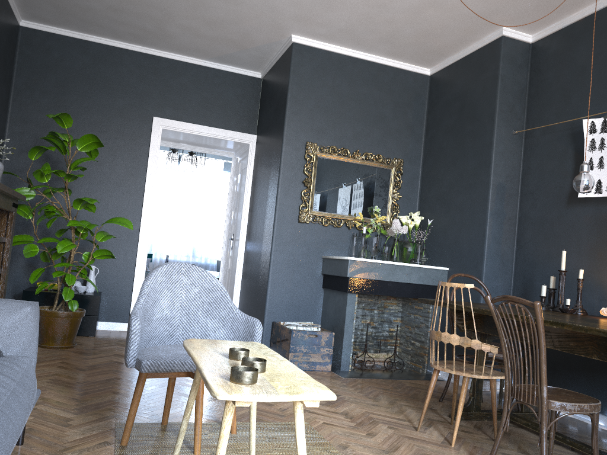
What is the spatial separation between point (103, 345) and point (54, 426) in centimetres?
220

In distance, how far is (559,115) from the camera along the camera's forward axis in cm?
412

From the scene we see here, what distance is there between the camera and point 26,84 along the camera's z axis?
17.2 ft

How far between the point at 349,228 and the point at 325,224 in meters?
0.25

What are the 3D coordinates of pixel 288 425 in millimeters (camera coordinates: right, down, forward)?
(-81, 1009, 2803)

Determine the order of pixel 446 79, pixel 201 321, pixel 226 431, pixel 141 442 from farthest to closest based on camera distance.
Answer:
pixel 446 79, pixel 201 321, pixel 141 442, pixel 226 431

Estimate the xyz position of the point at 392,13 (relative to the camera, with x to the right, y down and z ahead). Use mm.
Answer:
(737, -1834, 4341)

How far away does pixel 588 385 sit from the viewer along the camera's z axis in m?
3.59

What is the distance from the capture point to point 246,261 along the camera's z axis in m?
5.74

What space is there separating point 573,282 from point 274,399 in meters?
3.26

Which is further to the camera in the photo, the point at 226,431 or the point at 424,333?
the point at 424,333

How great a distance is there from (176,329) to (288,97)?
9.71 ft

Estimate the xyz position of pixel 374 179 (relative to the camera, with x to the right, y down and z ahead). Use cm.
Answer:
(71, -55, 519)

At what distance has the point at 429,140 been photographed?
5.32 metres

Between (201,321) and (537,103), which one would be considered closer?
(201,321)

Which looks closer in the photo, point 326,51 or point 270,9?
point 270,9

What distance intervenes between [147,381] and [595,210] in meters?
3.29

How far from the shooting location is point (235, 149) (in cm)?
659

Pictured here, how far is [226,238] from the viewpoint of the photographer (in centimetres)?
678

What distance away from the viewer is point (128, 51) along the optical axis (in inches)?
219

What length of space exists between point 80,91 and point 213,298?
12.2ft

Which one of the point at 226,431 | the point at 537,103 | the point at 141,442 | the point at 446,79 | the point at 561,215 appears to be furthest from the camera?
the point at 446,79

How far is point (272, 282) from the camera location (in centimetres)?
484
